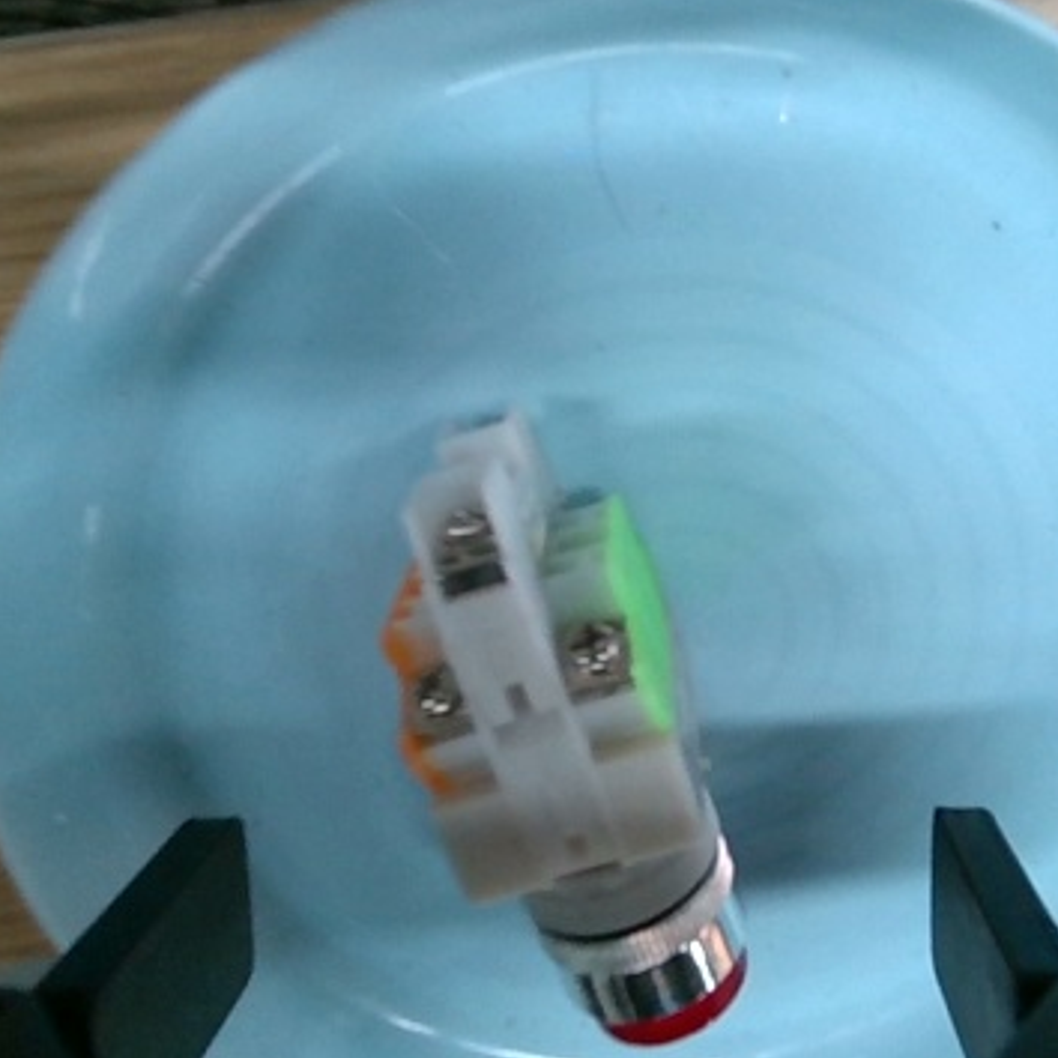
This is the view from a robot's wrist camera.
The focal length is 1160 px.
* **the red button length estimate:** 8 cm.
* **the red button_width:** 3 cm.
* **nearer the camera, the red button or the plate:** The red button.
